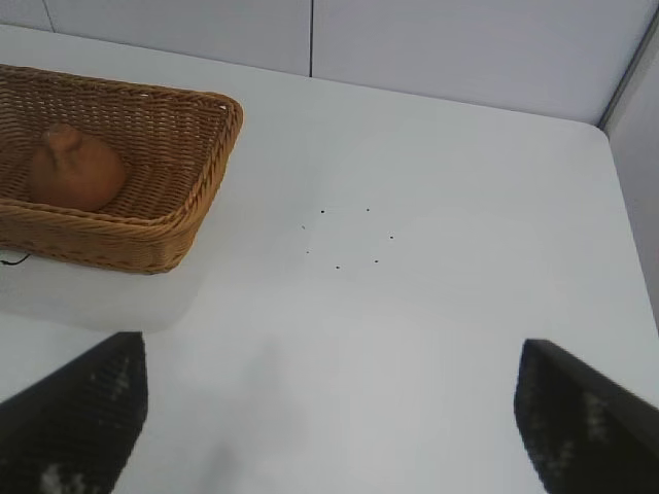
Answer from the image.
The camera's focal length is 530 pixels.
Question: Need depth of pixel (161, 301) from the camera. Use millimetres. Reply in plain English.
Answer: Pixel (161, 301) has a depth from the camera of 425 millimetres.

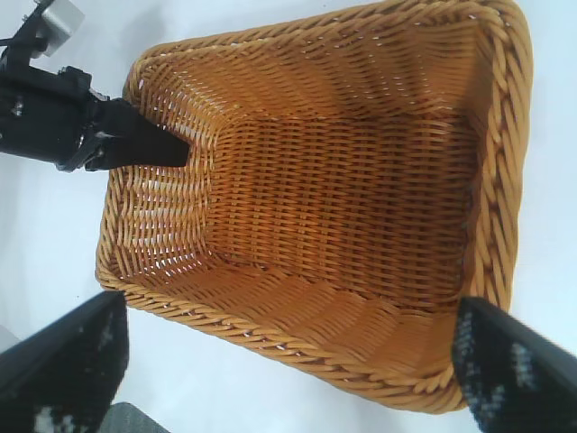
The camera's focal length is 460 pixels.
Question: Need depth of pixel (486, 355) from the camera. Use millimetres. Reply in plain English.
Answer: Pixel (486, 355) has a depth from the camera of 106 millimetres.

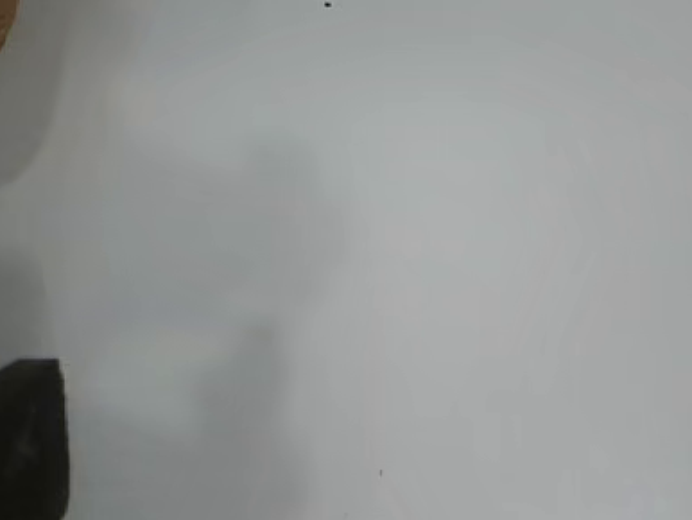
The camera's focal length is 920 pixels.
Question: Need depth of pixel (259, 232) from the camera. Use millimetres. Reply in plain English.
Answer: Pixel (259, 232) has a depth from the camera of 358 millimetres.

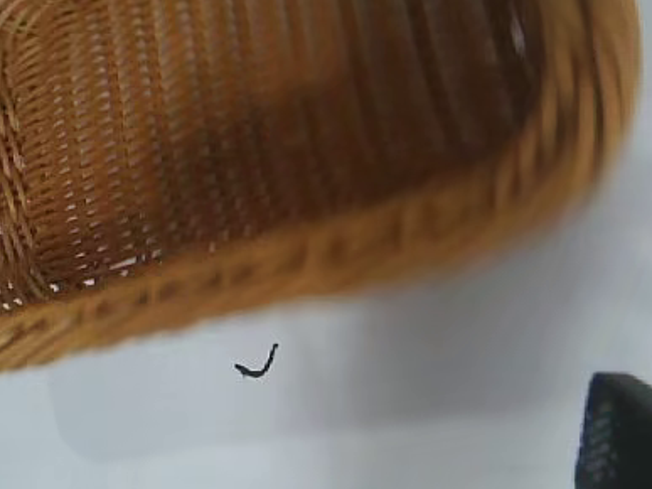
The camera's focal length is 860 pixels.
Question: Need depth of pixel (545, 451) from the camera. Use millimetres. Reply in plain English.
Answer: Pixel (545, 451) has a depth from the camera of 295 millimetres.

